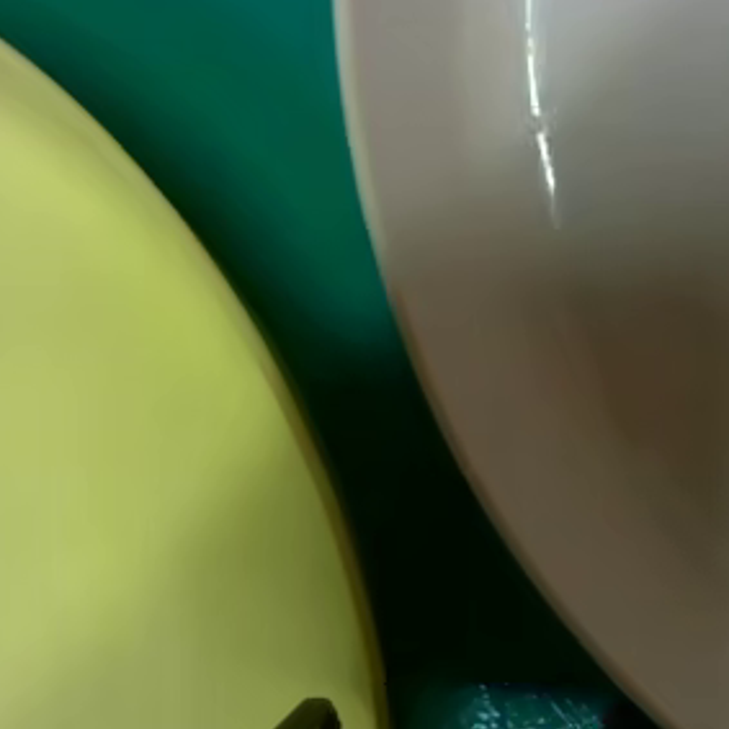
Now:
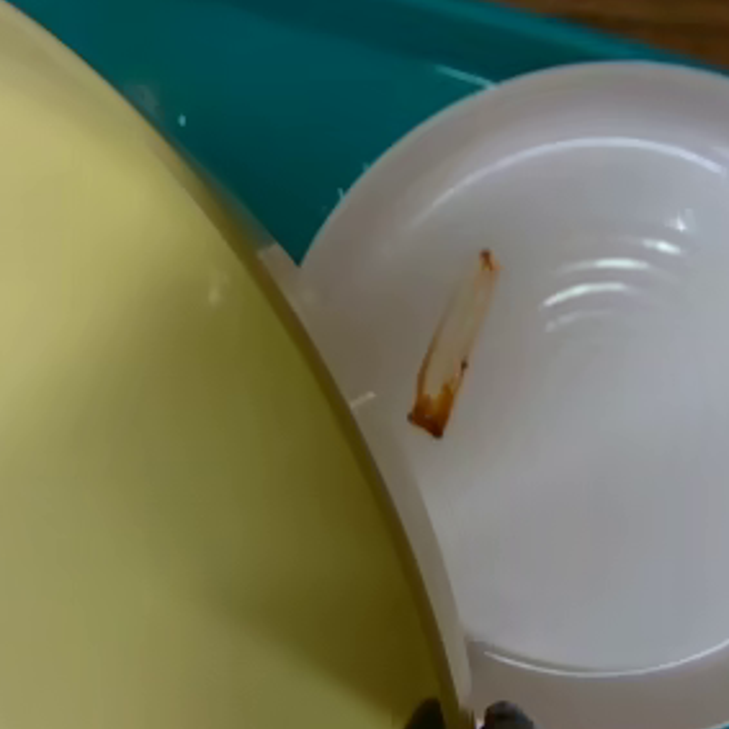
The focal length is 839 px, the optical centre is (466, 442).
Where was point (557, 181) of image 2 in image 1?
out of view
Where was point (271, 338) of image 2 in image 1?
moved
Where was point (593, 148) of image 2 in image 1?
out of view
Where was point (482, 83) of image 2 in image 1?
out of view
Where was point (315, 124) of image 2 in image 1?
out of view
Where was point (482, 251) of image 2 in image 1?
out of view
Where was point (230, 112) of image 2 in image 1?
out of view
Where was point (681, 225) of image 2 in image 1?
out of view
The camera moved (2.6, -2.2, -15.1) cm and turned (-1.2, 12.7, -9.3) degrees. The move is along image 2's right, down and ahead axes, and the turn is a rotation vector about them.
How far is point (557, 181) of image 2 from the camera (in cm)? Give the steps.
Same point in image 1: out of view, so can't triangulate
Depth: about 22.8 cm
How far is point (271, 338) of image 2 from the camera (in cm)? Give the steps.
Same point in image 1: it moved, so can't triangulate
Depth: about 10.3 cm
